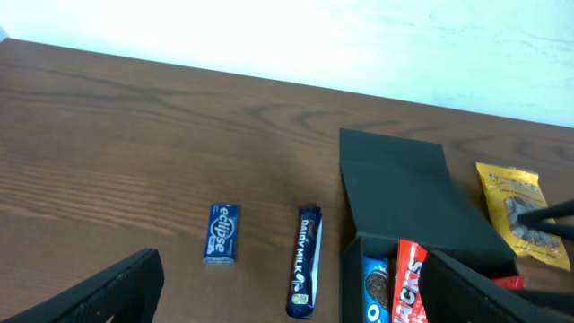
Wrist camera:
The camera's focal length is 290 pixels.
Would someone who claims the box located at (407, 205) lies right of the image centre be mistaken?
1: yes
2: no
2
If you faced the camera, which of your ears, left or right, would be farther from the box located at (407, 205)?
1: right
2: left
1
